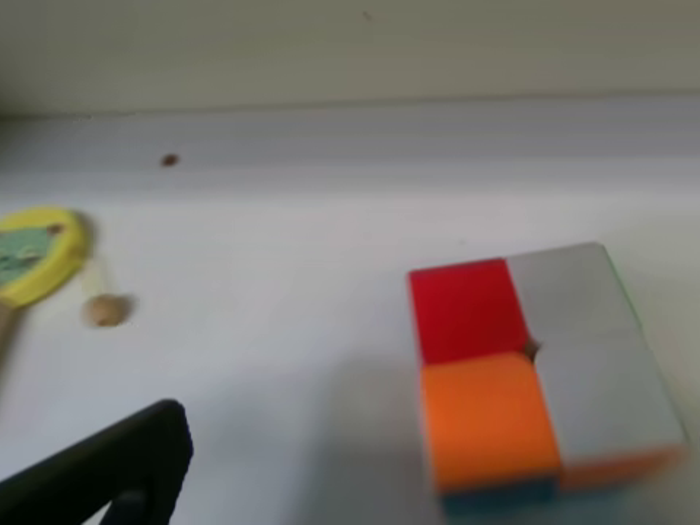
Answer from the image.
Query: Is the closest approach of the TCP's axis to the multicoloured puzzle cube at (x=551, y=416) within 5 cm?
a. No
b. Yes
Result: b.
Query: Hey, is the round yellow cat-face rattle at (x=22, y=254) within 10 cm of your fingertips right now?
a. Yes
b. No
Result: b.
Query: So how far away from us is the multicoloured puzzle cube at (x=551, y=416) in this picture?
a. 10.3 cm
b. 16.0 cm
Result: a.
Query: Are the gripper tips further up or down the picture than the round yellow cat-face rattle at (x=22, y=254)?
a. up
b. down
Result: b.
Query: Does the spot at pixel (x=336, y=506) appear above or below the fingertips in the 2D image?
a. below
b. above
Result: a.
